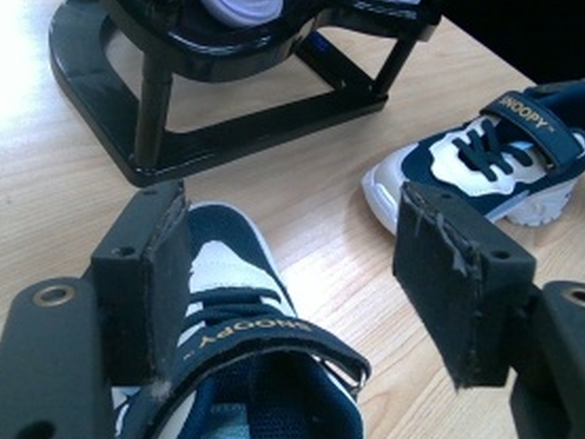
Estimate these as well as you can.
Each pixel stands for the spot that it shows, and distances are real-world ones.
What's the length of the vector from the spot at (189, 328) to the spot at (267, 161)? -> Between the spot at (189, 328) and the spot at (267, 161), the distance is 7.7 inches.
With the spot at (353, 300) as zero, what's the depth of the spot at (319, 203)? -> Measured from the camera, the spot at (319, 203) sits behind the spot at (353, 300) by 1.8 inches.
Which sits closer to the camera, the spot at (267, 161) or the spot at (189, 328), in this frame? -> Of the spot at (267, 161) and the spot at (189, 328), the one in front from the camera's view is the spot at (189, 328).
